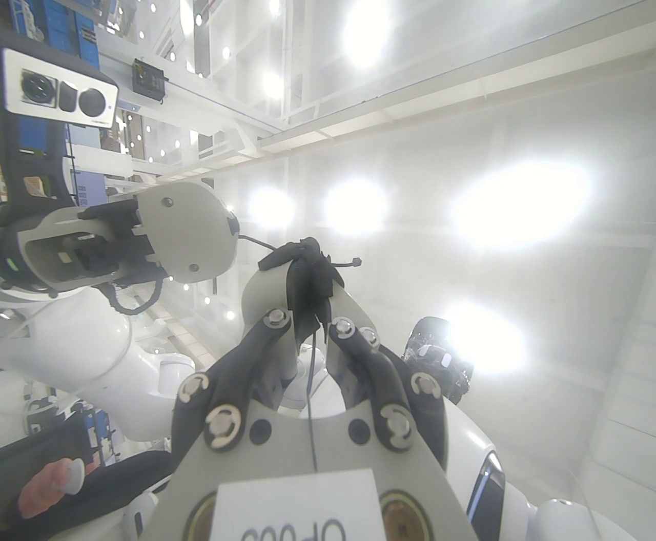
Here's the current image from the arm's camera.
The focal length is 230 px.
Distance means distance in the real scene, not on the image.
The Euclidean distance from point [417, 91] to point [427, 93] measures 0.144 meters.
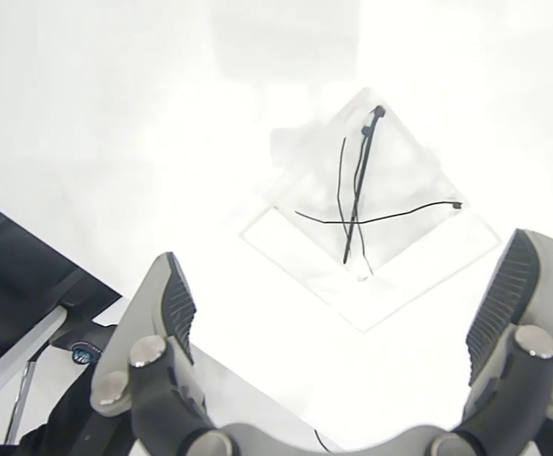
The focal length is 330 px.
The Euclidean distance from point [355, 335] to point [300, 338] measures 0.042 meters.
